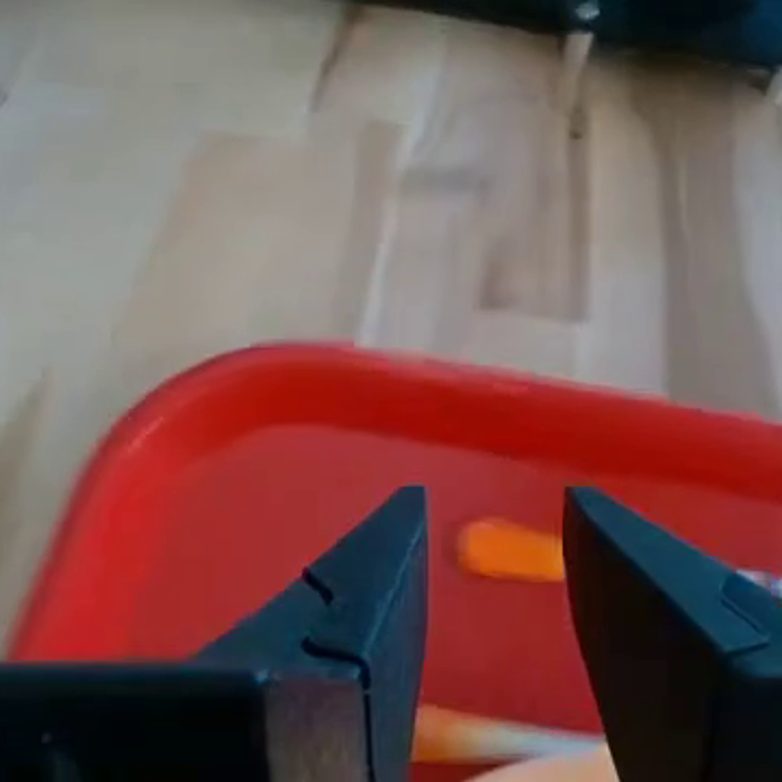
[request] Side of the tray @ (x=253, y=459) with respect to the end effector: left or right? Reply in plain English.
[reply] Measured against the claw, the tray @ (x=253, y=459) lies left.
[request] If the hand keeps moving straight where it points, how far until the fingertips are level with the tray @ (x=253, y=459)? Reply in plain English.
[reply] Looking down the gripper's axis, the fingertips are behind the tray @ (x=253, y=459) by 11.9 cm.
